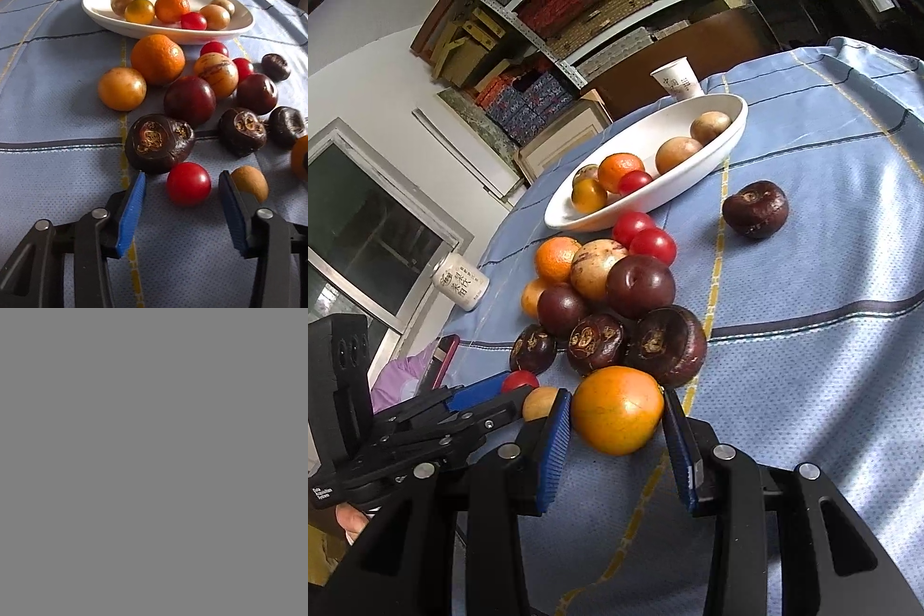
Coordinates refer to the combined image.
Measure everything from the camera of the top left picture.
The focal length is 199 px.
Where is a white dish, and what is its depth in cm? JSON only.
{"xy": [120, 25], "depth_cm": 17.6}
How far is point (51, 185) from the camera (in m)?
0.11
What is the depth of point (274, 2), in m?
0.47
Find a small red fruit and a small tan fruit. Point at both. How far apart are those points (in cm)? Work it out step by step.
Small red fruit: at (189, 184), depth ≈ 10.8 cm
Small tan fruit: at (251, 183), depth ≈ 11.3 cm
Offset in the image plane ≈ 3.8 cm
Depth offset = 11.3 − 10.8 = 0.5 cm
Straight-line distance = √(offset in the image plane² + depth offset²) = √(3.8² + 0.5²) = 3.8 cm
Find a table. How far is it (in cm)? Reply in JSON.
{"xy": [23, 173], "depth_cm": 11.0}
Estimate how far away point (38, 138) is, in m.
0.13
